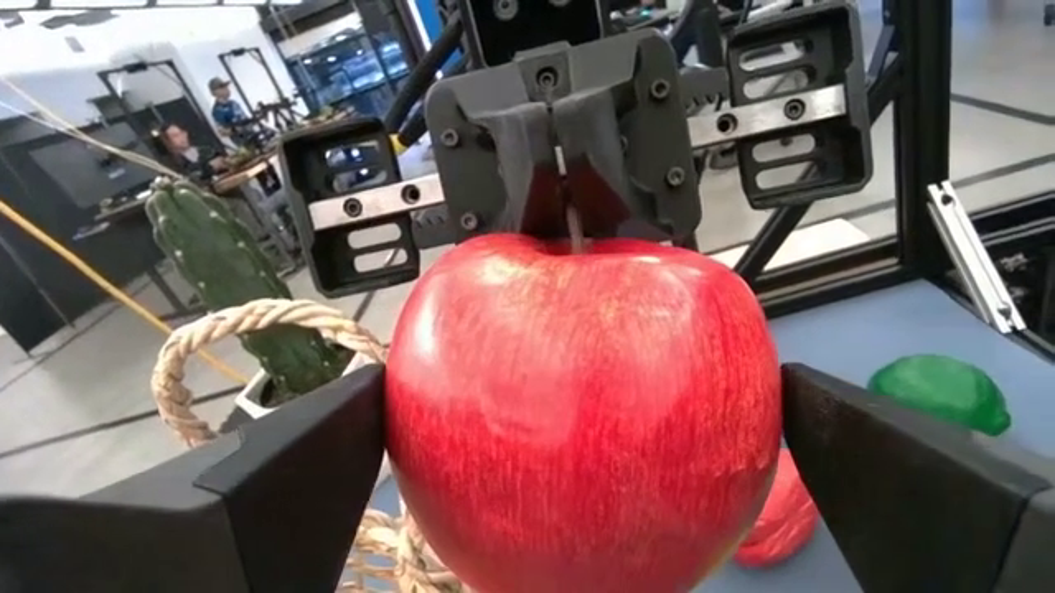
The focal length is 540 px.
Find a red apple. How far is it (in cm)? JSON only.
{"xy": [584, 376], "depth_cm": 8.3}
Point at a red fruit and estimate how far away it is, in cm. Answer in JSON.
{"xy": [785, 524], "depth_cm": 35.0}
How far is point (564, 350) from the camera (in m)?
0.085
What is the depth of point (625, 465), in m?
0.082
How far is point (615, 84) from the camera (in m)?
0.142
